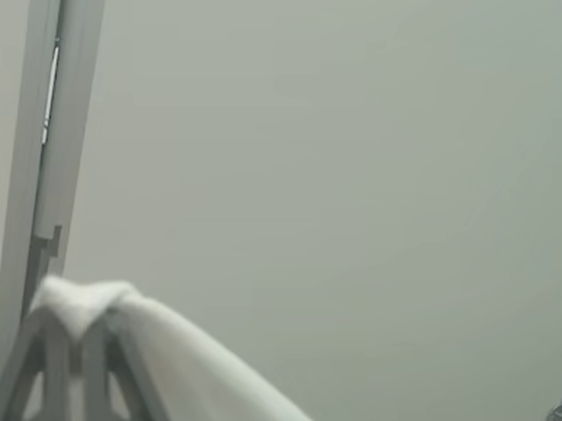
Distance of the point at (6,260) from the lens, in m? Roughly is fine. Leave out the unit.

0.67

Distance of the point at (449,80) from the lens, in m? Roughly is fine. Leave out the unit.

1.00

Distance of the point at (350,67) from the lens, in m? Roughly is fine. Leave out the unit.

0.90

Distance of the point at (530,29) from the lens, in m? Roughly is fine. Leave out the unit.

1.07

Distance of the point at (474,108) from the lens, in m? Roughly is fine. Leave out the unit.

1.04

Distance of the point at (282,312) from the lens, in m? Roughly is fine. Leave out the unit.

0.92

